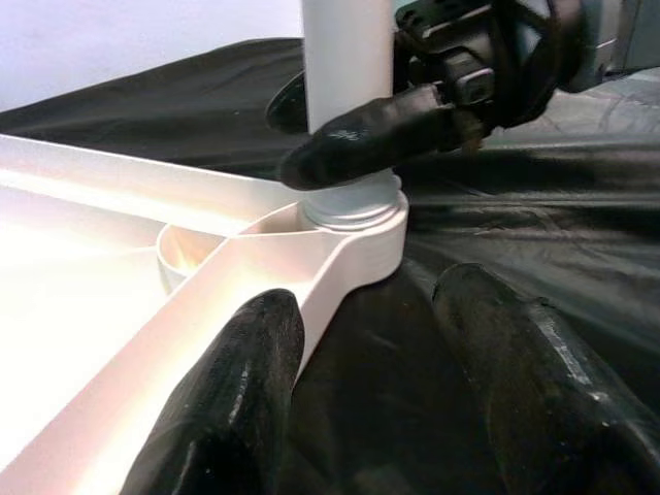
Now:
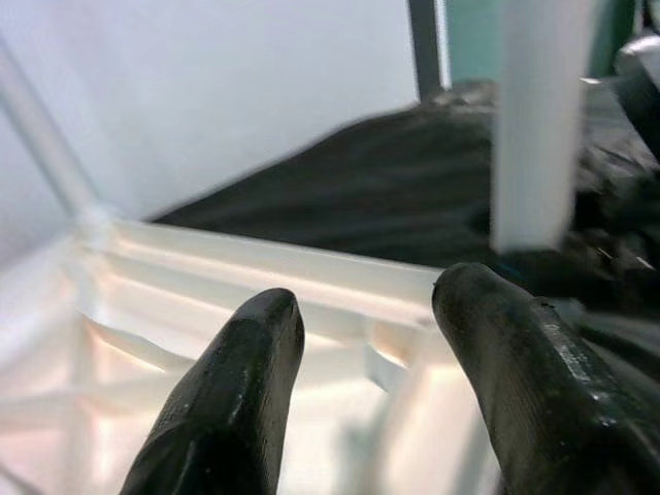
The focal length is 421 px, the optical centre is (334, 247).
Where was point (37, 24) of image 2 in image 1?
out of view
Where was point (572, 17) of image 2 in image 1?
out of view
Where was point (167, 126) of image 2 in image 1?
out of view
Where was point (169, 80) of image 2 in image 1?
out of view
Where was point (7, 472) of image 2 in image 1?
out of view
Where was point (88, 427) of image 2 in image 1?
out of view
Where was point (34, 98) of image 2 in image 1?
out of view
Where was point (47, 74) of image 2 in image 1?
out of view
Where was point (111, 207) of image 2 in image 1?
out of view
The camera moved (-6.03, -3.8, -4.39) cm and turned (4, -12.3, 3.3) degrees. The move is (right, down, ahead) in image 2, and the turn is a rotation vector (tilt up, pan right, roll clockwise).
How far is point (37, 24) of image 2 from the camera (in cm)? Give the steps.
In image 1: out of view, so can't triangulate
Depth ≈ 43.5 cm
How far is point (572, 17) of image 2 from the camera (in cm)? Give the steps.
In image 1: out of view, so can't triangulate
Depth ≈ 16.5 cm
